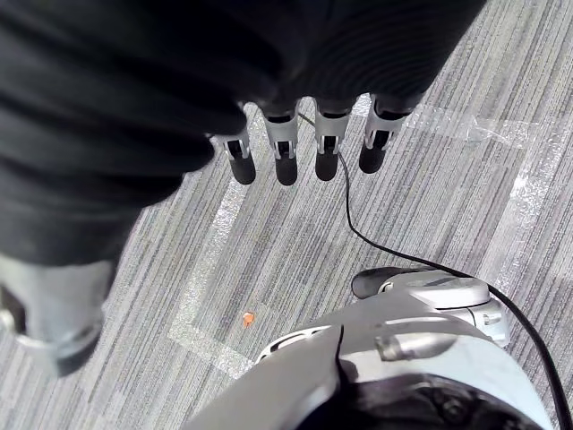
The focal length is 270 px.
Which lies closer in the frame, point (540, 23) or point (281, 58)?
point (281, 58)

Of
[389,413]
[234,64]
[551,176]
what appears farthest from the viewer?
[551,176]

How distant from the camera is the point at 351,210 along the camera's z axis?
585mm

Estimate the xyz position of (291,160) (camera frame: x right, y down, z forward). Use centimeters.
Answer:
(0.8, -4.3, 17.8)

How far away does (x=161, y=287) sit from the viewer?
2.213 feet

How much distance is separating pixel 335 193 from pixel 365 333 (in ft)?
1.593

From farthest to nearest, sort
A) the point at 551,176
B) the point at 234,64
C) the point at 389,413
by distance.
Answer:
the point at 551,176 → the point at 389,413 → the point at 234,64

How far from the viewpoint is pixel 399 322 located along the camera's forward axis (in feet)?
0.488

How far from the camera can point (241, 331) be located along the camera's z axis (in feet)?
1.994

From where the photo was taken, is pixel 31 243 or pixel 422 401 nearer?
pixel 31 243

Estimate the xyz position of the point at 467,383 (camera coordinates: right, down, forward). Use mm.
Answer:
(73, 61, 104)

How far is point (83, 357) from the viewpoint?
0.286 ft

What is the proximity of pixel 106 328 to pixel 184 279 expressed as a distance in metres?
0.261

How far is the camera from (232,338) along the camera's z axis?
1.999 feet

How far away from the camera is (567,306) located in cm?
47.8

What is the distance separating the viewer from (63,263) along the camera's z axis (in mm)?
68

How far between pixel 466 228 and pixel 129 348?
0.813 m

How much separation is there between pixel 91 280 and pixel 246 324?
0.573 m

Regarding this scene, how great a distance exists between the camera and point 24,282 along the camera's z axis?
0.219 feet

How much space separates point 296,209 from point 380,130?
1.579ft

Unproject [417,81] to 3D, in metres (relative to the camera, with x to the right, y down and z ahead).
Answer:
(0.041, -0.043, 0.080)

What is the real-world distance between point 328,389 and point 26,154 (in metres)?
0.110

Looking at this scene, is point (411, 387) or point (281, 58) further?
point (411, 387)
